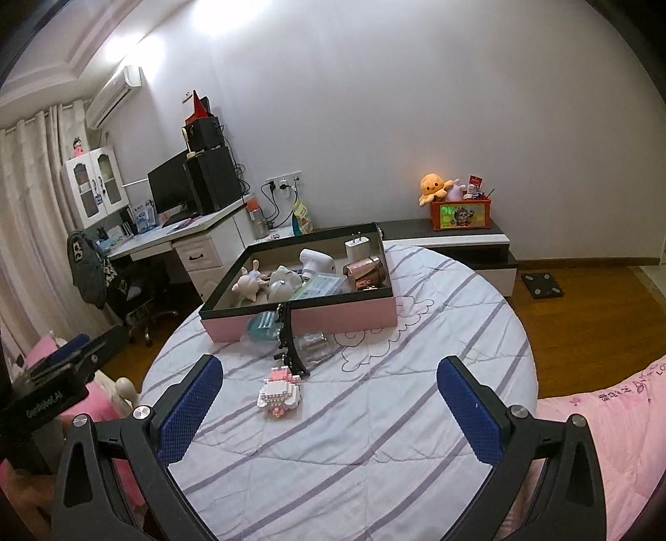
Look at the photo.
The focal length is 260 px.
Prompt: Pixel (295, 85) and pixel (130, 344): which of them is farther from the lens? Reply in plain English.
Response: Between pixel (295, 85) and pixel (130, 344), the object deeper in the scene is pixel (130, 344).

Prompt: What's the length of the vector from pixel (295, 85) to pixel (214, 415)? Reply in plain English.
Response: Taking depth into account, pixel (295, 85) and pixel (214, 415) are 158.5 centimeters apart.

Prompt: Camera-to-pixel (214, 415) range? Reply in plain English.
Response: By my estimate, pixel (214, 415) is 25.1 centimeters from the camera.

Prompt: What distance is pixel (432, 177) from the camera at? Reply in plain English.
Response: Pixel (432, 177) is at a depth of 116.6 centimeters.

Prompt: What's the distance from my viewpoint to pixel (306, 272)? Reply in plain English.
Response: From where the picture was taken, pixel (306, 272) is about 42.4 centimeters away.

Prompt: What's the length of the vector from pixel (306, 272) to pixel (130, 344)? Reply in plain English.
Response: Taking depth into account, pixel (306, 272) and pixel (130, 344) are 215.9 centimeters apart.

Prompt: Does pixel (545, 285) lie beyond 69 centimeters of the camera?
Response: yes

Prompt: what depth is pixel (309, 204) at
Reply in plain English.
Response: Along the camera's viewing axis, pixel (309, 204) is 156.3 centimeters out.

